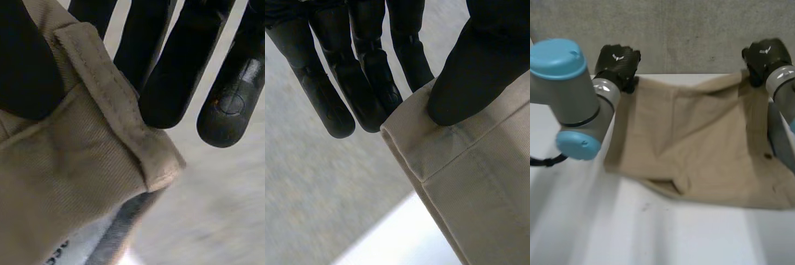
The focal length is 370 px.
Based on this photo, what's the distance between pixel (233, 207) and pixel (189, 169)? Give it in cm.

8.3 centimetres

From this vantage point, how far off is pixel (175, 214)? Give it in cm.

55.5 centimetres

Compute the depth of pixel (189, 169) in camera coordinates. Give it in cm.

54.3 centimetres

Say how far pixel (171, 251) is from pixel (246, 163). Give it in cm.

17.5 centimetres

does the camera sit more than 30 centimetres from pixel (233, 207)
Answer yes or no.

yes

please estimate depth for pixel (226, 211)
Give it in cm.

53.7 centimetres

What's the 3D distance pixel (223, 193) to pixel (175, 214)? Give it in cm.

7.8 centimetres

